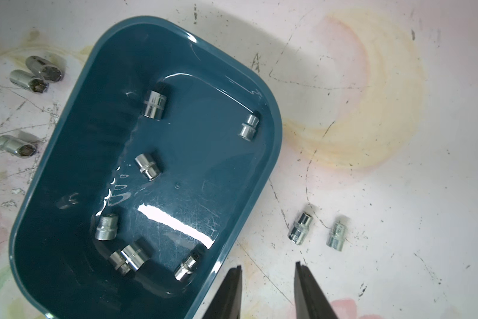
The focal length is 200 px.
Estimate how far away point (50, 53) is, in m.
0.231
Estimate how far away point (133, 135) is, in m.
0.219
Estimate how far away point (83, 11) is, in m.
0.225
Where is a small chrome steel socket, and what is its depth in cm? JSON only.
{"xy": [299, 231], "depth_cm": 19.9}
